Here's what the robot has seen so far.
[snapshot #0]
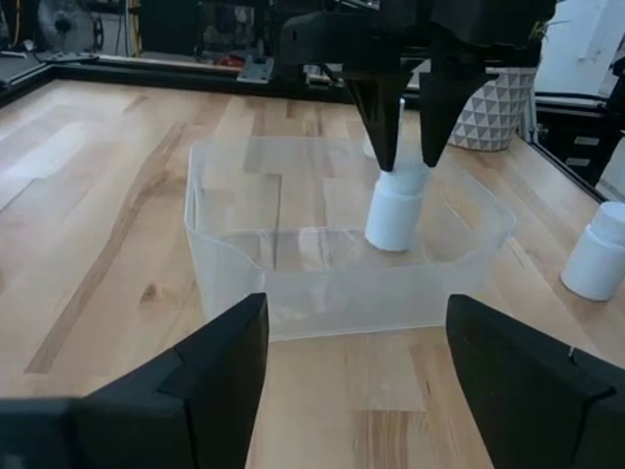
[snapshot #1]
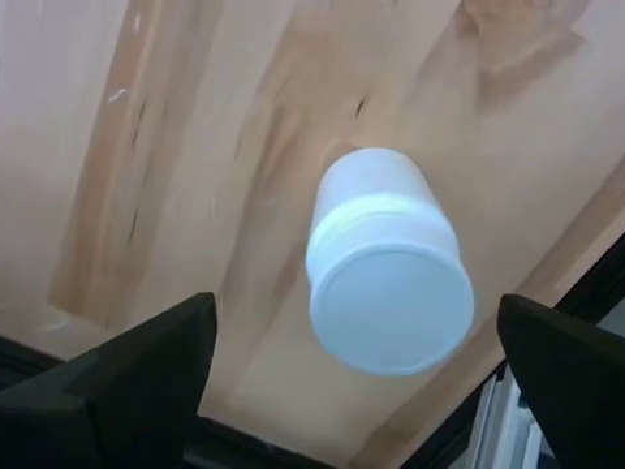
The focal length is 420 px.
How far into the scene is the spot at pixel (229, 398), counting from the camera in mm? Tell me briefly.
It's 204 millimetres away.
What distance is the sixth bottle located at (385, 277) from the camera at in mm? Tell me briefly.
It's about 87 millimetres away.
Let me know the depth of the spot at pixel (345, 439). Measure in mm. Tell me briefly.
It's about 212 millimetres away.
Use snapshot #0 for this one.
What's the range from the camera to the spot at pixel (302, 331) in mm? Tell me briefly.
The depth is 260 millimetres.
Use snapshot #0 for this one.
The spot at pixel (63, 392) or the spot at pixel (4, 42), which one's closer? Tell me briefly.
That would be the spot at pixel (63, 392).
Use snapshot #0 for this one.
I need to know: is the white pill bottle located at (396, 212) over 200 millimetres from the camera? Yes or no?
yes
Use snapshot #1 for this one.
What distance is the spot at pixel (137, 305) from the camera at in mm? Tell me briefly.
182 millimetres from the camera.
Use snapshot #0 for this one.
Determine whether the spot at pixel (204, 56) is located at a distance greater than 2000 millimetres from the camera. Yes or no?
yes
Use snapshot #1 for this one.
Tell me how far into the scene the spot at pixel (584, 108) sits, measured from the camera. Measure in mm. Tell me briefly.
Looks like 137 millimetres.
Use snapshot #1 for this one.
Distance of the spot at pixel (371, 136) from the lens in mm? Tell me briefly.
145 millimetres or so.
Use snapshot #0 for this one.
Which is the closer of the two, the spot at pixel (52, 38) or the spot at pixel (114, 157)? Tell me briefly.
The closer one is the spot at pixel (114, 157).
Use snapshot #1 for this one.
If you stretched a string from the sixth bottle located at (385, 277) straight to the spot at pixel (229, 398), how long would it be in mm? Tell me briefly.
My estimate is 147 millimetres.
